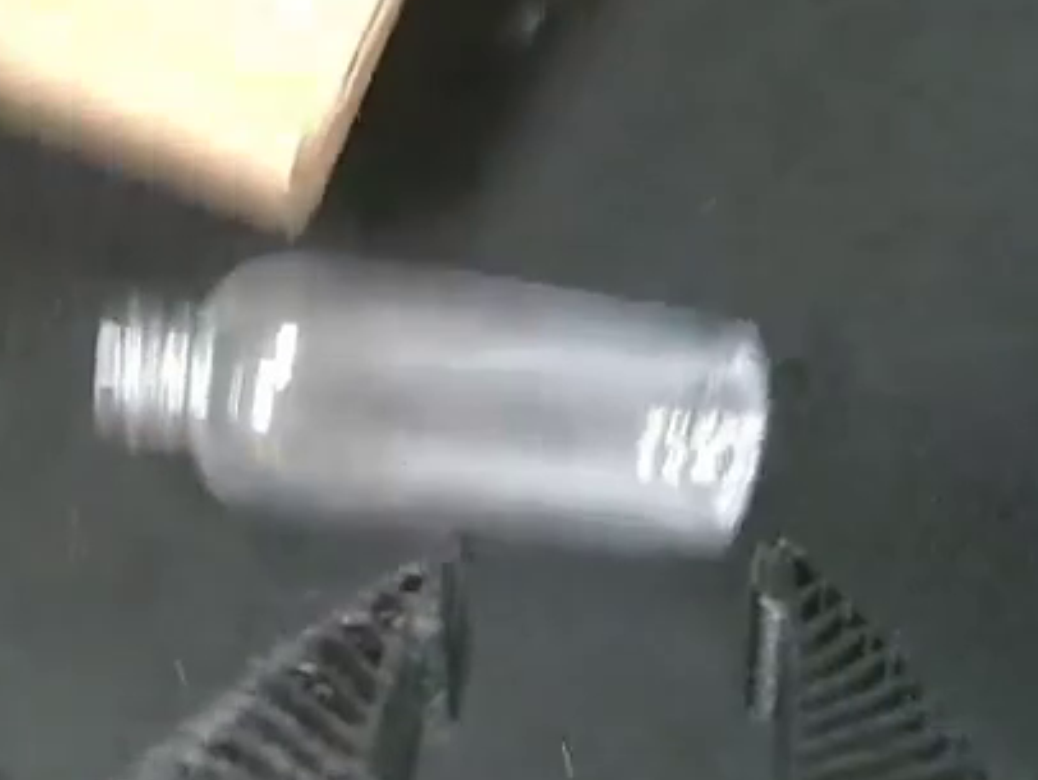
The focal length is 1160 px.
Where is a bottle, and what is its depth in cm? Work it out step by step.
Location: (333, 387)
Edges: (416, 523), (444, 271)
Apparent size = √((444 − 416)² + (523 − 271)²) = 254 px
Real size ≈ 4.9 cm
Distance = focal length × real size / apparent size = 1160 × 4.9 / 254 = 22.4 cm
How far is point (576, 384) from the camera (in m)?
0.228
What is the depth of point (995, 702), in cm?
25.0
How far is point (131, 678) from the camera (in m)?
0.217
